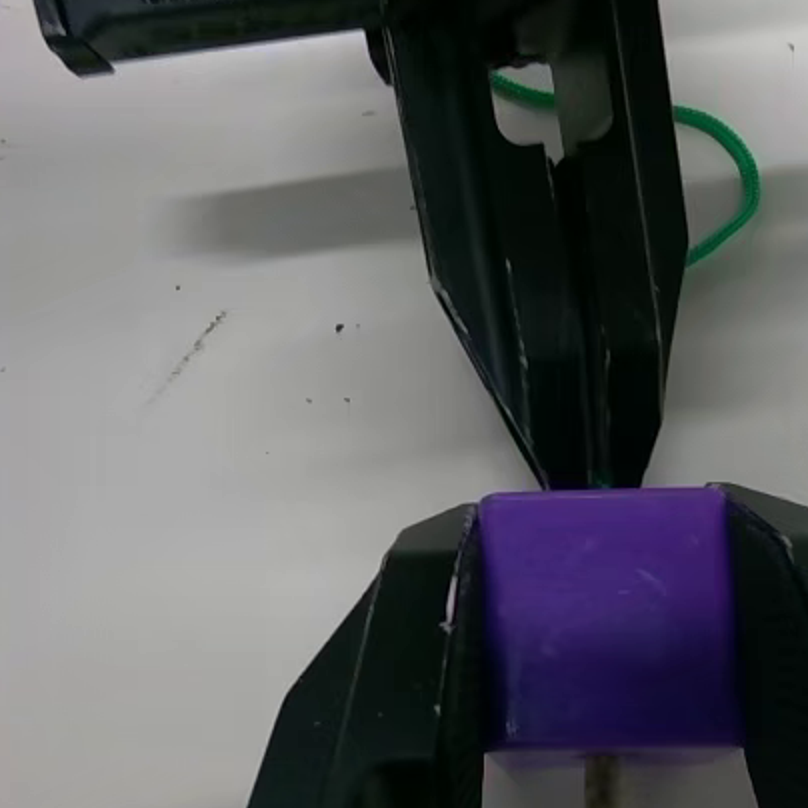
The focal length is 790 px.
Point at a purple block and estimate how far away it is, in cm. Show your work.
Location: (611, 613)
Edges: (602, 490), (618, 752)
Span in the image = √((618 − 602)² + (752 − 490)²) = 262 px
True span ≈ 2.8 cm
Depth = focal length × true span ÷ span in the image = 790 × 2.8 ÷ 262 = 8.4 cm
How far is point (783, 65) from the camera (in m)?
0.166
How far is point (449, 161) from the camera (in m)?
0.098
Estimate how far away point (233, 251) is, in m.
0.147
